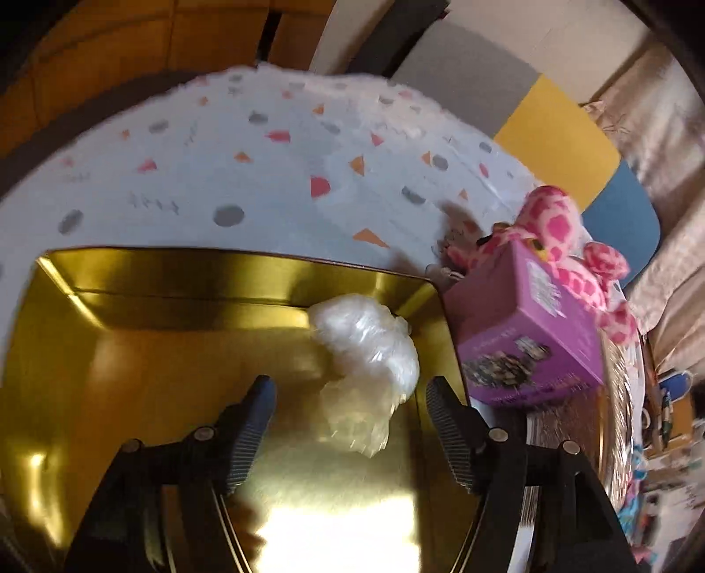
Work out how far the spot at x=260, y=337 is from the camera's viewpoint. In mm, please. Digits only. 170
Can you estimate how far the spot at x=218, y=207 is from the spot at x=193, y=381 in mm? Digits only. 150
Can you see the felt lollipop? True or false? false
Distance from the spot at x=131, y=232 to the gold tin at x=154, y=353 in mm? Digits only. 116
